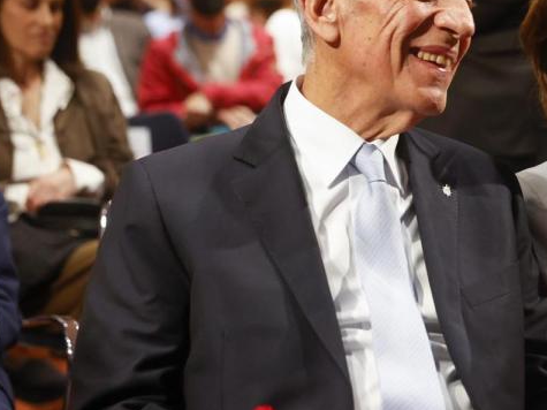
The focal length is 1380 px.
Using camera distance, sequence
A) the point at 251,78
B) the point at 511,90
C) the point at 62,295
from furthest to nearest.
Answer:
the point at 251,78, the point at 62,295, the point at 511,90

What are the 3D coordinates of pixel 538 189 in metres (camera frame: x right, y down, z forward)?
(0.43, -0.03, 2.22)

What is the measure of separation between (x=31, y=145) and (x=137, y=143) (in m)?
0.54

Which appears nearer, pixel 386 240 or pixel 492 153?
pixel 386 240

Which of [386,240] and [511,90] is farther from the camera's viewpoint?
[511,90]

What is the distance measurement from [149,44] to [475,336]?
5125mm

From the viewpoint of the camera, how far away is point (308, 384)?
6.07 feet

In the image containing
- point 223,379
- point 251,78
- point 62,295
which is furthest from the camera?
point 251,78

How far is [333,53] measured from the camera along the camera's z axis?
2.05m

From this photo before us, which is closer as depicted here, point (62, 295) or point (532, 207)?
point (532, 207)

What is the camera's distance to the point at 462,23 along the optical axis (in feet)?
6.58

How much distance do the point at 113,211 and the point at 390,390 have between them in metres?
0.47

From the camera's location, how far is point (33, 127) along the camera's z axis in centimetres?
408

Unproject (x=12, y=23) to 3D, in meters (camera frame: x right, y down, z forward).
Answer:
(-0.76, -0.53, 4.11)

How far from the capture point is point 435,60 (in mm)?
2005

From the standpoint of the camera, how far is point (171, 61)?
613 cm

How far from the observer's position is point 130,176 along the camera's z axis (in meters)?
1.98

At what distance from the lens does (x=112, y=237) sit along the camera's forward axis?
1.95m

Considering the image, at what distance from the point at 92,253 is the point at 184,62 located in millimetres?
2348

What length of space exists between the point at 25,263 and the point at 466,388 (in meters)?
2.21

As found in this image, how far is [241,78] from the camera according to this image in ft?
20.4

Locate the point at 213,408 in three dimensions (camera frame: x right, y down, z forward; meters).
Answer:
(-0.08, 0.27, 1.88)

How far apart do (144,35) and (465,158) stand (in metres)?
5.18
